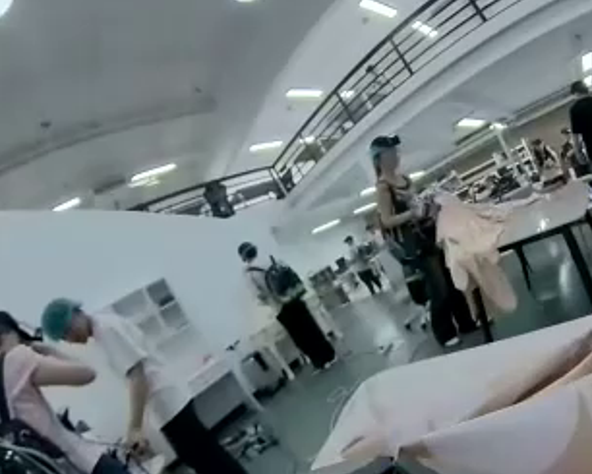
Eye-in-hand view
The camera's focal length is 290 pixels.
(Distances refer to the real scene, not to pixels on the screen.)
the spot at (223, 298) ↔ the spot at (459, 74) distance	411 centimeters
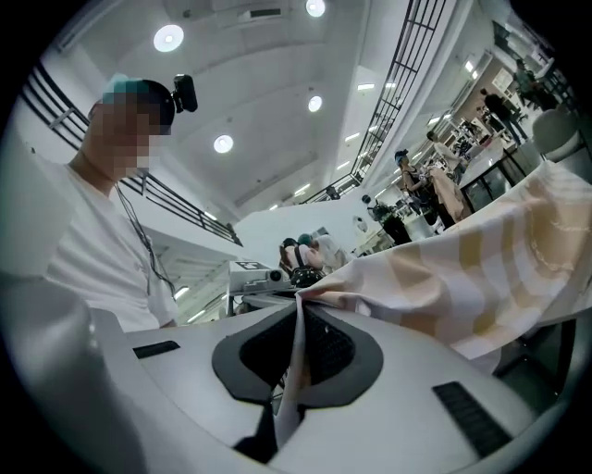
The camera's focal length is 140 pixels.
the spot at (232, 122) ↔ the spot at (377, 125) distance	496 centimeters
